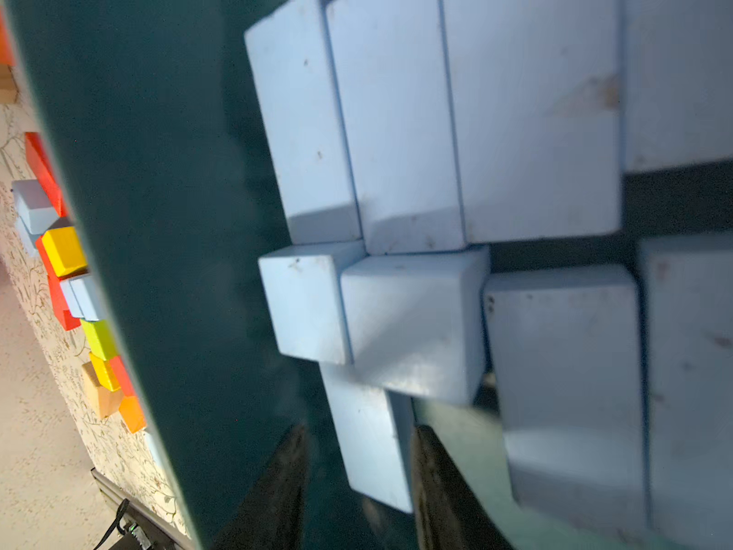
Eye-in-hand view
**Question:** Is pixel 183,514 nearer the camera than pixel 649,367, or is it the reverse?
A) pixel 649,367 B) pixel 183,514
**Answer:** A) pixel 649,367

**Question:** Please report the distance between the lens and pixel 586,399.
A) 0.070 meters B) 0.048 meters
**Answer:** A) 0.070 meters

**Question:** If I drew a straight line from pixel 649,367 to pixel 652,75, how long would it be?
A) 0.050 meters B) 0.089 meters
**Answer:** A) 0.050 meters

**Question:** I want to know how far pixel 71,261 is from pixel 441,524.
A) 1.080 meters B) 0.294 meters C) 2.071 meters D) 0.564 meters
**Answer:** B) 0.294 meters

**Question:** Pixel 183,514 and pixel 586,399: distance?
A) 0.036 meters B) 0.195 meters C) 0.111 meters D) 0.063 meters
**Answer:** C) 0.111 meters

**Question:** how much farther is pixel 71,261 compared to pixel 652,75
A) 0.177 meters B) 0.253 meters C) 0.520 meters D) 0.363 meters
**Answer:** A) 0.177 meters

**Question:** Is pixel 368,248 nearer than 0.06 meters to the camera or not?
A) No B) Yes
**Answer:** A) No

**Question:** So how far away from us is pixel 441,524 in this picture?
A) 0.042 meters B) 0.016 meters C) 0.026 meters D) 0.069 meters
**Answer:** D) 0.069 meters

